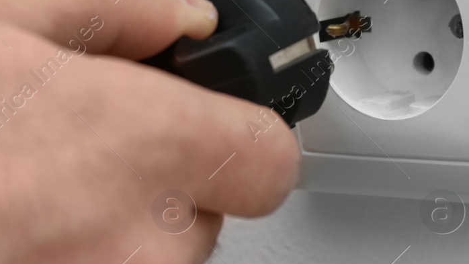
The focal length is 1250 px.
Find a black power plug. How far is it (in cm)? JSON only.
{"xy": [258, 46], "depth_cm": 26.9}
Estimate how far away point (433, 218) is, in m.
0.334
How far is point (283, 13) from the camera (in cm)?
27.4
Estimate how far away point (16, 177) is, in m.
0.229
